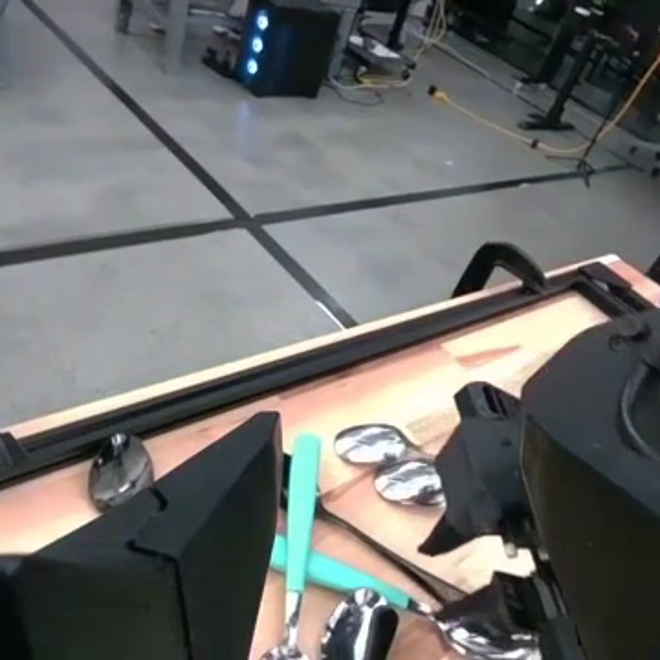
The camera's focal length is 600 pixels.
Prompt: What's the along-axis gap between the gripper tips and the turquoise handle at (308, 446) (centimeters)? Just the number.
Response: 26.6

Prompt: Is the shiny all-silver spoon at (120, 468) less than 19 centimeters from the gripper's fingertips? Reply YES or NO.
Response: NO.

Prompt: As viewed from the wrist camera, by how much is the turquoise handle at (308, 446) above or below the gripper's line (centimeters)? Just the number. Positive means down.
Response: 15.8

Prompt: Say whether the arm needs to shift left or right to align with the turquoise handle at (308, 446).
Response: left

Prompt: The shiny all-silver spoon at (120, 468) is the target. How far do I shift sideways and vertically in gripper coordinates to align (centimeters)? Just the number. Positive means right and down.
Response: (-15.3, 14.7)

